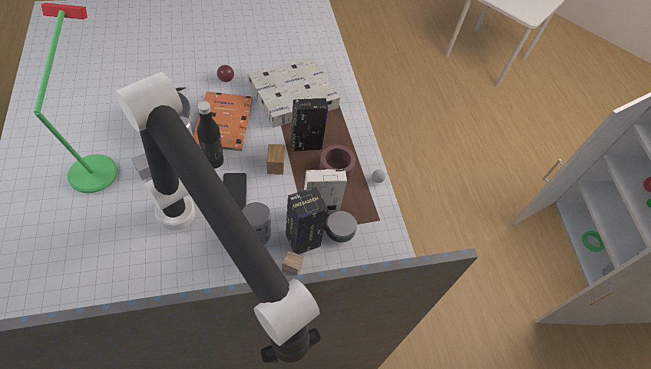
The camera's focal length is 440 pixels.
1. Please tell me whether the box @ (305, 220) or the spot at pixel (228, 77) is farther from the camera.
The spot at pixel (228, 77)
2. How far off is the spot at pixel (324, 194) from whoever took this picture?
~116.0 centimetres
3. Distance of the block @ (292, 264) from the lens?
~109.5 centimetres
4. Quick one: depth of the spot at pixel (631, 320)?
~195.1 centimetres
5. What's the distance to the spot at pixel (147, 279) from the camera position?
~109.7 centimetres
